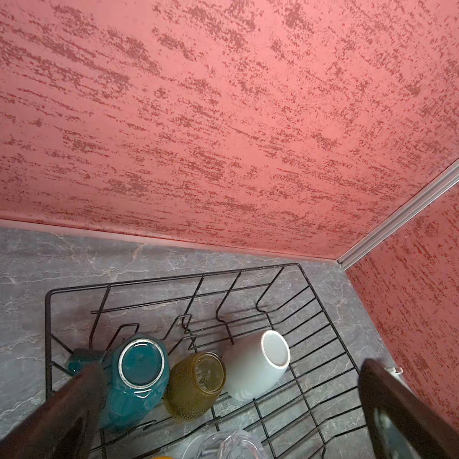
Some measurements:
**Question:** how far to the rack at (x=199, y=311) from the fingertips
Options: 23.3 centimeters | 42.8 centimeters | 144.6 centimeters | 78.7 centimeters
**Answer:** 42.8 centimeters

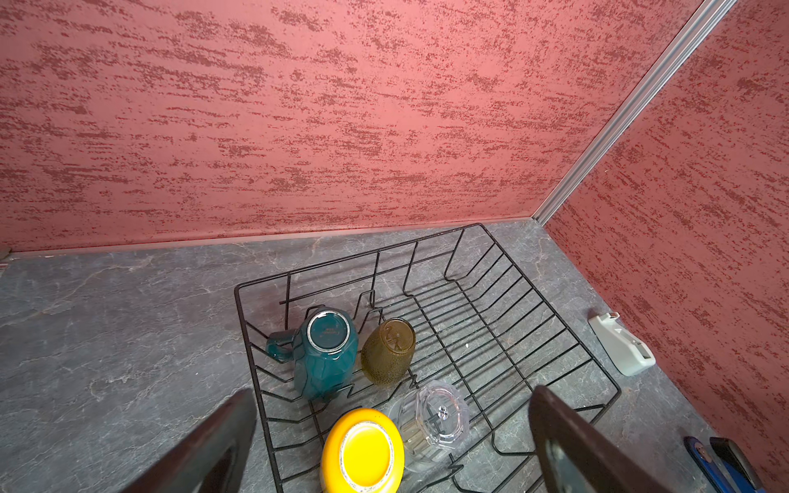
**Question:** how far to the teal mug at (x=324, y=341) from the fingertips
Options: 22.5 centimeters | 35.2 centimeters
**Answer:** 22.5 centimeters

